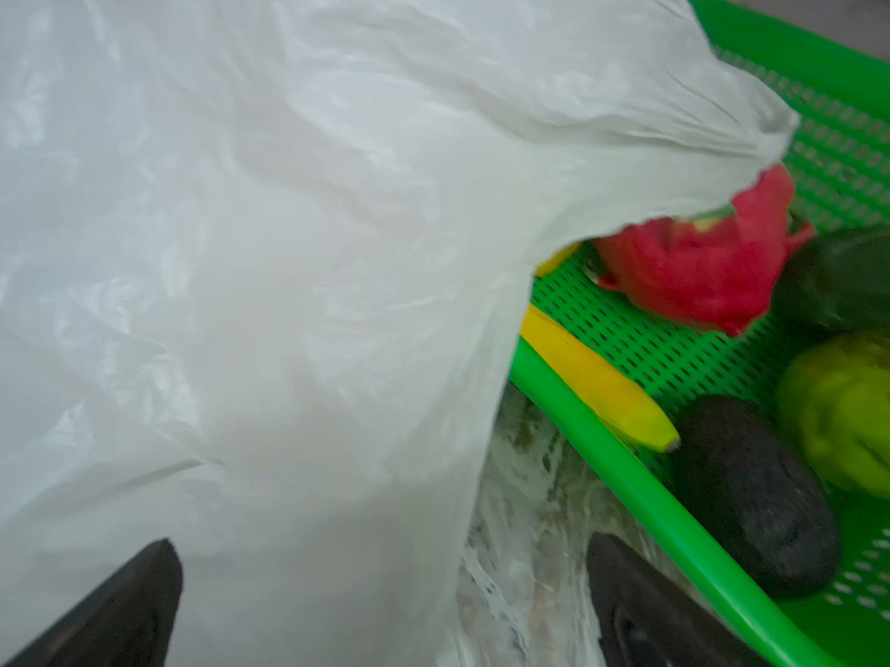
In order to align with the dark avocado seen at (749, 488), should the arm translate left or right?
For alignment with the dark avocado seen at (749, 488), the direction of travel is right.
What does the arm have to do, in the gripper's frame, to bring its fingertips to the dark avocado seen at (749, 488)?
In the end effector's frame, the offset from the fingertips to the dark avocado seen at (749, 488) is 16.0 centimeters to the right, 5.3 centimeters down and 6.8 centimeters forward.
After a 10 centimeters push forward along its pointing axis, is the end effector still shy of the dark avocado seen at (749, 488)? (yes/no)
no
